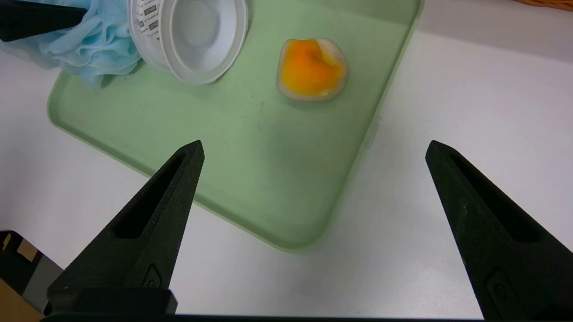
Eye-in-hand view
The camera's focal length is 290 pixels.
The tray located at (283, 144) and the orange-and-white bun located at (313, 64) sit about 3.1 in from each other.
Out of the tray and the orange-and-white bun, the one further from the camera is the tray.
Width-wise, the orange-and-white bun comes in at 2.4 in.
